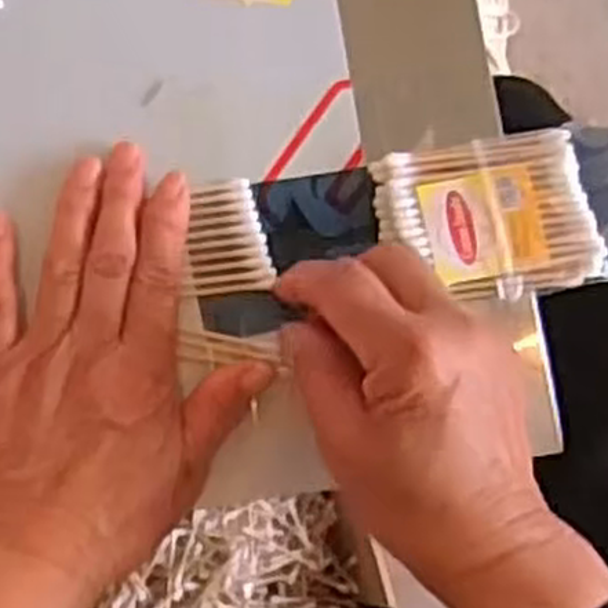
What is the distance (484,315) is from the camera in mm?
429

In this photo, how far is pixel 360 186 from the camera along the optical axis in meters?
0.427

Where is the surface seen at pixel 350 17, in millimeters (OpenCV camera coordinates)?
(19, -119, 434)

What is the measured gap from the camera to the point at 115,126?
419 mm

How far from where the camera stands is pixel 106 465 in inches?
14.81

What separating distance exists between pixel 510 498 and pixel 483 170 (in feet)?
0.426

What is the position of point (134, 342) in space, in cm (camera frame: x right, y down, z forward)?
(-6.4, 1.4, 39.3)

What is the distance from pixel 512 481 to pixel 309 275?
9.8cm

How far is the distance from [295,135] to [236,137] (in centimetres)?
2.4

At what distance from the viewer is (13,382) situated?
387 mm

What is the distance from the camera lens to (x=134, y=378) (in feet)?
1.274

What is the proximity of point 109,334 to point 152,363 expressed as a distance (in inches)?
0.78

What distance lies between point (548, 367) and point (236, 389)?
0.411 ft

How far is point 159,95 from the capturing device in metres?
0.423

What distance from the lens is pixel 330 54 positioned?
430 millimetres

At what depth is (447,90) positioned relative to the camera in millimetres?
435

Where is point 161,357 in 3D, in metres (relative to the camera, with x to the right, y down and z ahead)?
(-0.054, 0.020, 0.394)
